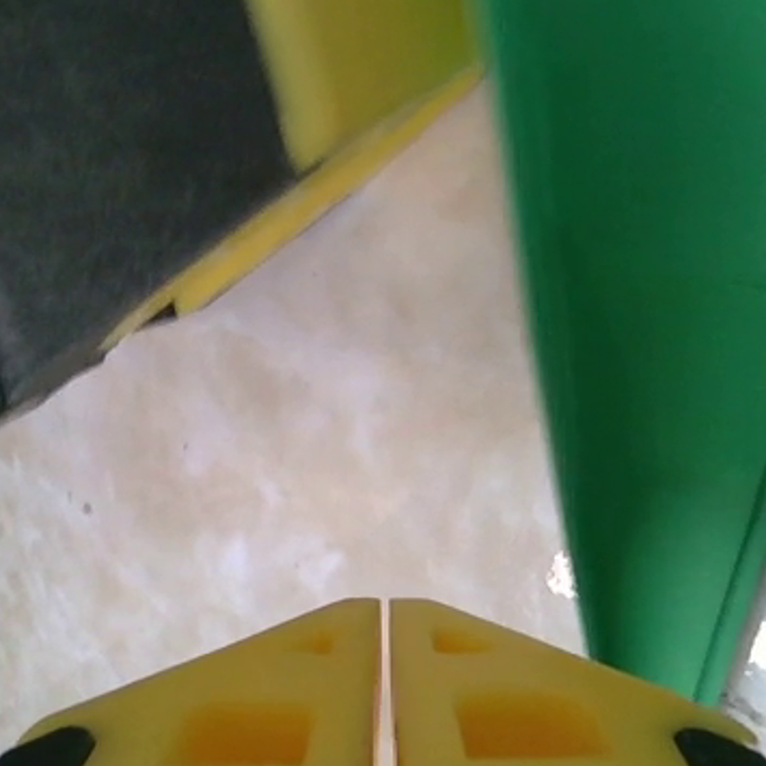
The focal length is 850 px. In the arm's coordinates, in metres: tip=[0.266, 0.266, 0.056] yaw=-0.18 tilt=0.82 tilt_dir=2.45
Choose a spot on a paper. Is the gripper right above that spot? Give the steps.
Paper: pixel (704, 115)
Where the gripper would land: (600, 531)
Offset right in the picture ≈ 0.015 m
Offset up in the picture ≈ 0.060 m
Picture right, in the arm's axes = (cos(yaw), sin(yaw)) = (cos(-0.18), sin(-0.18)) = (0.984, -0.179)
Picture up, in the arm's axes = (-sin(yaw), cos(yaw)) = (0.179, 0.984)
Move = offset right × picture right + offset up × picture up = 0.015 × (0.984, -0.179) + 0.060 × (0.179, 0.984) = (0.025, 0.056) m
Goal = tip + move = (0.266, 0.266) + (0.025, 0.056) = (0.291, 0.322) m
Distance to move = √(0.025² + 0.056²) = 0.061 m
Lined up (within 0.02 m)? 0.061 ≥ 0.02, so no
